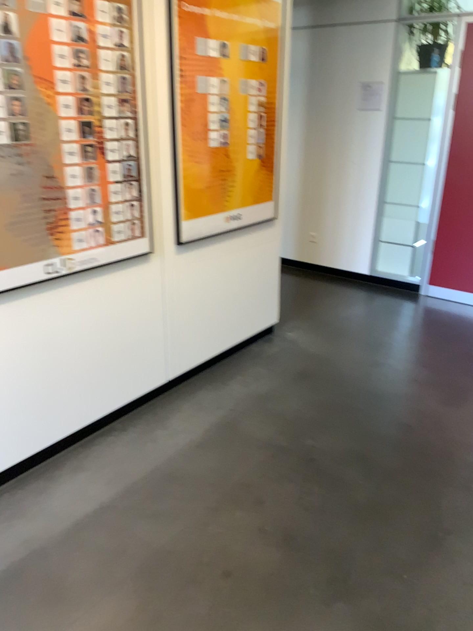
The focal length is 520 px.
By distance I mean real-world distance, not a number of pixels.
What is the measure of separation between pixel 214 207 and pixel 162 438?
1260 millimetres

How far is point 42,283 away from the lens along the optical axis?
215 cm

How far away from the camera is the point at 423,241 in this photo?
455cm

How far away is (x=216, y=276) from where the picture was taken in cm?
308

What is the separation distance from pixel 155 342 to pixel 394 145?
2935 millimetres

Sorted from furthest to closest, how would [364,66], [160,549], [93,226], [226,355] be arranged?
[364,66] → [226,355] → [93,226] → [160,549]

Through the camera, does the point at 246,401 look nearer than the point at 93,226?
No

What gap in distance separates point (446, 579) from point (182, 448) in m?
1.24

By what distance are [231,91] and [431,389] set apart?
203cm

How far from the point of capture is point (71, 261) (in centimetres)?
222

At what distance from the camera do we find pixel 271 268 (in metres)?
3.55

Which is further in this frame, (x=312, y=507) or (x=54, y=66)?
(x=312, y=507)

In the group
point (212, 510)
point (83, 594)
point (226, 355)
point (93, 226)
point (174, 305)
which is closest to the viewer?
point (83, 594)

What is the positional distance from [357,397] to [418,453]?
555 millimetres

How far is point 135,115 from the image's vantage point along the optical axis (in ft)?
7.62

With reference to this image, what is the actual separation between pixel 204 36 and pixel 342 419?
2.05m

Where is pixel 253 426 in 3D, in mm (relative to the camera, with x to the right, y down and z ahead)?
(94, 609, 2715)

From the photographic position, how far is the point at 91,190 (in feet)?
7.27

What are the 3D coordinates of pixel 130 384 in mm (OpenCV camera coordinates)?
(-542, 392, 2713)

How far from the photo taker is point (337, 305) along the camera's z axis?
4375 mm

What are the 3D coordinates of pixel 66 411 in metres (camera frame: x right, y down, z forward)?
(-0.78, 0.47, 2.41)

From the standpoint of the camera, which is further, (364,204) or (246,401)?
(364,204)

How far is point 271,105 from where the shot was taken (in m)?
3.09
